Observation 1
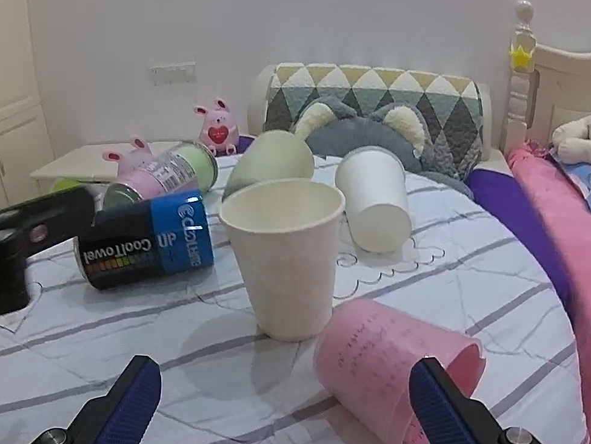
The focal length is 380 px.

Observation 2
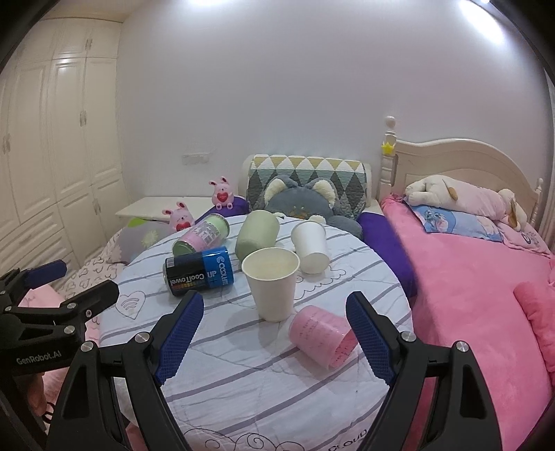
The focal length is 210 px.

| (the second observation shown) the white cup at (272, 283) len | 0.100 metres |
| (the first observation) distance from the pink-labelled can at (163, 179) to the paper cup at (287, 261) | 0.208 metres |
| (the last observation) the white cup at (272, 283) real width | 0.060 metres |
